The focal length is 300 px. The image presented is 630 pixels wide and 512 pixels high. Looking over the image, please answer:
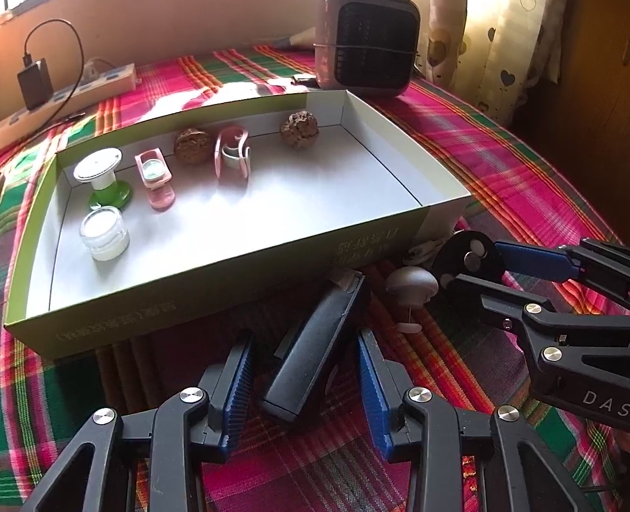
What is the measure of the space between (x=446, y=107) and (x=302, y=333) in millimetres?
372

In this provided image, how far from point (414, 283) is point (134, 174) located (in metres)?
0.196

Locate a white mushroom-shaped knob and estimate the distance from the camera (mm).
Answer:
(411,283), 129 mm

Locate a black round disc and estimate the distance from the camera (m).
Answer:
(465, 256), 0.145 m

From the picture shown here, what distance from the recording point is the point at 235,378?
0.089m

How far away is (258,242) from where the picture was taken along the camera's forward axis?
16.0cm

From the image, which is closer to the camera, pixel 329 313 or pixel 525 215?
pixel 329 313

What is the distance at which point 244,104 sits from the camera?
0.203 m

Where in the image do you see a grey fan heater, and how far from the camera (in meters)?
[367, 42], 0.252 meters

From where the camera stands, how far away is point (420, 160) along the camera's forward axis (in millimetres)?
181

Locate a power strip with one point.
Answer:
(61,109)

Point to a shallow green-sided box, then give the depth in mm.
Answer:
[228,266], 109 mm

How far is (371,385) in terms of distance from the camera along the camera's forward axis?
89 mm

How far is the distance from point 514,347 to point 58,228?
28.5 cm

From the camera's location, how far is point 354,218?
178 millimetres

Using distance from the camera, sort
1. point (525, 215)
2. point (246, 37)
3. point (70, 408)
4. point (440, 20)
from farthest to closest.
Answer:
point (246, 37), point (440, 20), point (525, 215), point (70, 408)

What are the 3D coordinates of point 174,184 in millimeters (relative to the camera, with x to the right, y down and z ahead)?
(-93, -48, 181)

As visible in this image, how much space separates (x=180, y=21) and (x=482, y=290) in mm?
579

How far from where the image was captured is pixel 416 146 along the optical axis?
18.0 cm

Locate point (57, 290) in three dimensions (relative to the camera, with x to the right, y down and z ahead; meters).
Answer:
(-0.140, 0.018, 0.119)

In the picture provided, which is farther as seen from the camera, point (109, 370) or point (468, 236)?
point (468, 236)

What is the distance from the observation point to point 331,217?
0.177 metres
